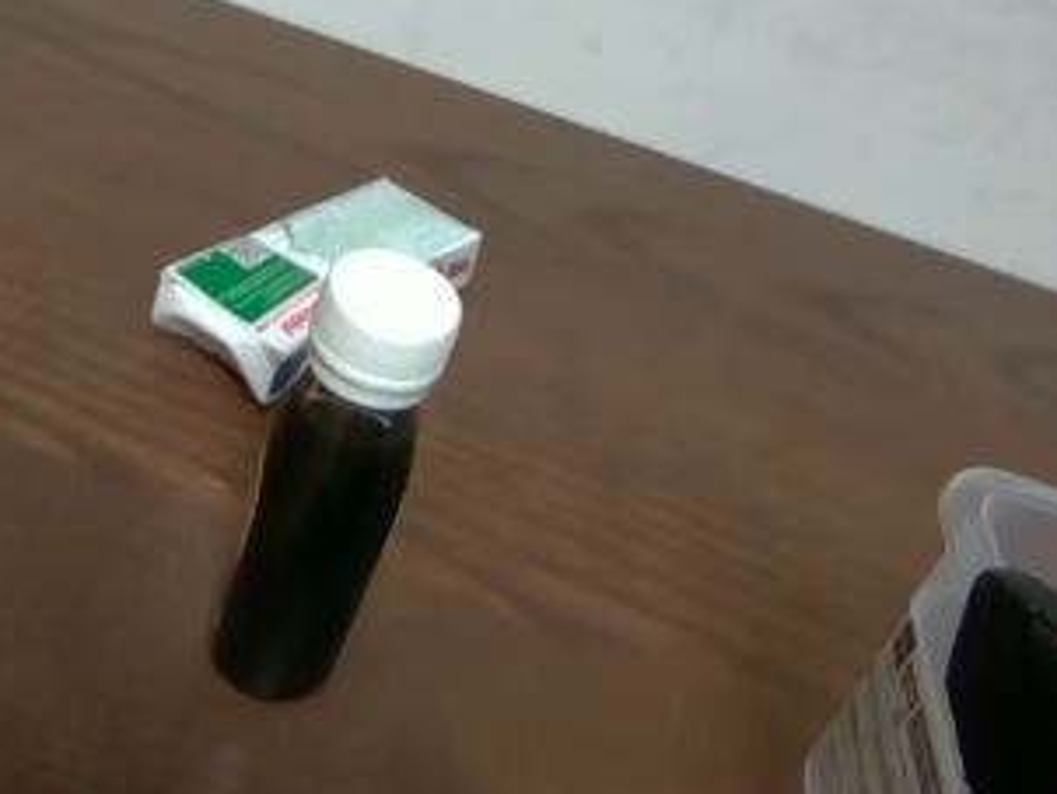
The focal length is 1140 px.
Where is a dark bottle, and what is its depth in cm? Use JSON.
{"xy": [390, 313], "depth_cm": 23.2}
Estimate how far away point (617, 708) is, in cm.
30.5
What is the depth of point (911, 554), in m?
0.395
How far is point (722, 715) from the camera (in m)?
0.313
